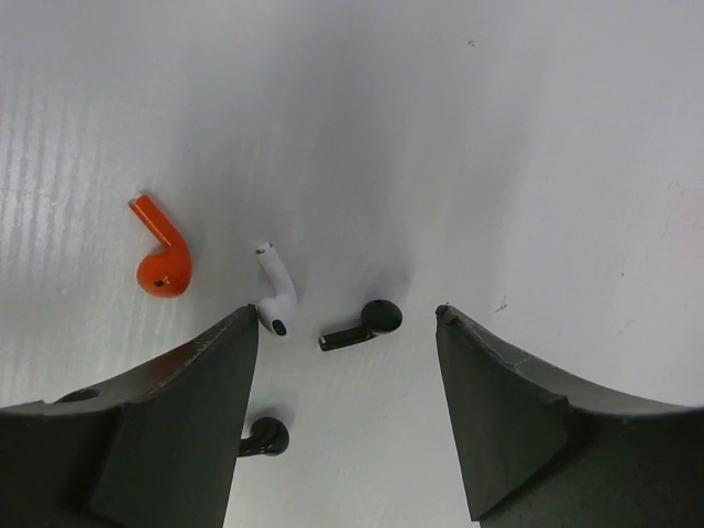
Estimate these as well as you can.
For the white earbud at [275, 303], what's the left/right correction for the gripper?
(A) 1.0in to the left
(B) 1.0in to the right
(A) 1.0in to the left
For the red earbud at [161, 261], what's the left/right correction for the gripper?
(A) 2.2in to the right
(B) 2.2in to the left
(B) 2.2in to the left
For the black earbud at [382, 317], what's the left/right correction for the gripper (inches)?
0.5in to the right.
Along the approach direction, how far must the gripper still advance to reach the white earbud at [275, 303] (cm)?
0.6cm.
